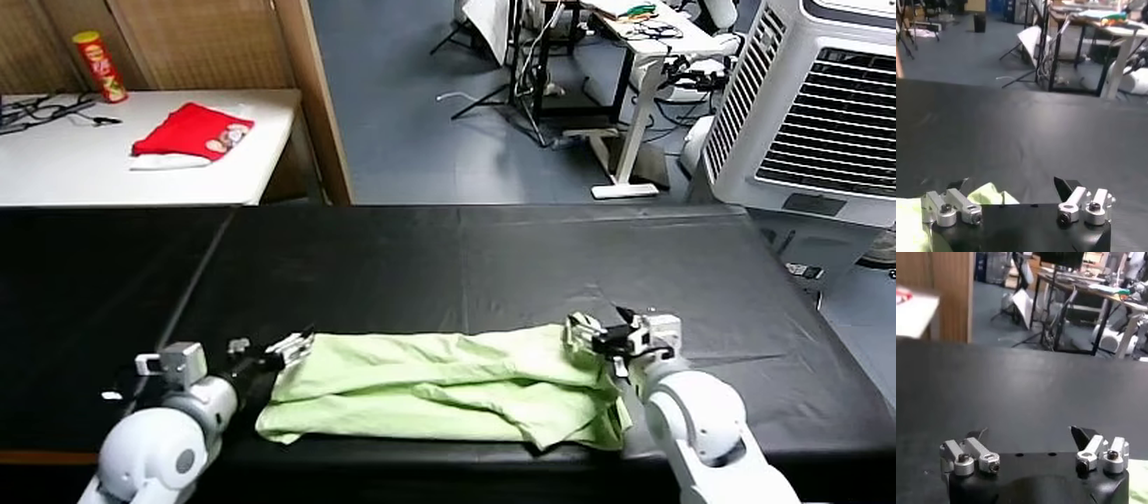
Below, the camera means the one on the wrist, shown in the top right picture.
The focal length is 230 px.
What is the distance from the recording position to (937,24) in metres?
4.472

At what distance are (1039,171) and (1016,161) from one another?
1.47 inches

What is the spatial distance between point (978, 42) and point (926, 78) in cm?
183.0

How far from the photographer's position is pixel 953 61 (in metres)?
3.159

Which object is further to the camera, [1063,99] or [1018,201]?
[1063,99]

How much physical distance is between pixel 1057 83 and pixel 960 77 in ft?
3.802

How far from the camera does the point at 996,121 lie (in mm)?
424

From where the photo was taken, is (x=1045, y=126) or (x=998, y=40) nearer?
(x=1045, y=126)

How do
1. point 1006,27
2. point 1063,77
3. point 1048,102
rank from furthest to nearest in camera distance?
1. point 1006,27
2. point 1063,77
3. point 1048,102

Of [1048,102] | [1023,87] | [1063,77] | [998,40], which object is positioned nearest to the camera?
[1048,102]

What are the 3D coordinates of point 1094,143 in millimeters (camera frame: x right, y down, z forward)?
(122, 30, 394)

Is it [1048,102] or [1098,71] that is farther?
[1098,71]

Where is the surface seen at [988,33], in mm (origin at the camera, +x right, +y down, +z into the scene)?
(-708, -1957, 4738)

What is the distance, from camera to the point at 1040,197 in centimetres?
28.7

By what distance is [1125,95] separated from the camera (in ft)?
8.342

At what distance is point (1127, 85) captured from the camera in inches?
100.11

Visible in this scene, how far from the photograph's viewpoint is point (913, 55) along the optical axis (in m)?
3.217

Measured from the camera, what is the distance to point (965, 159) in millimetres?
330

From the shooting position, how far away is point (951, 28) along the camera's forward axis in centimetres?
490.4

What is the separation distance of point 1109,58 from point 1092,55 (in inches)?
65.76

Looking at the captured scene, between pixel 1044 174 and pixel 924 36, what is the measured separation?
4646 mm

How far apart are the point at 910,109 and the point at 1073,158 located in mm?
324

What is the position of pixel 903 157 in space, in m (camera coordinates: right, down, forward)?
(-0.177, 0.047, 0.322)
